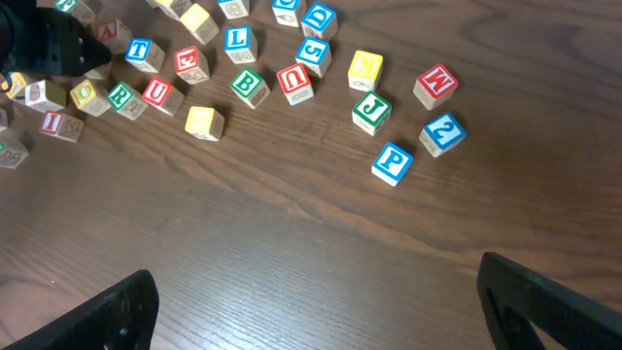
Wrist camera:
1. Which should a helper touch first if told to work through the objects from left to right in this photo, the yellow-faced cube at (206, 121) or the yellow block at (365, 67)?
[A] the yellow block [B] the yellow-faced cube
[B]
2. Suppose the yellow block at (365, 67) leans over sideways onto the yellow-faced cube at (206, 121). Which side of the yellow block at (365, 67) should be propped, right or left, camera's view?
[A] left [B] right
[A]
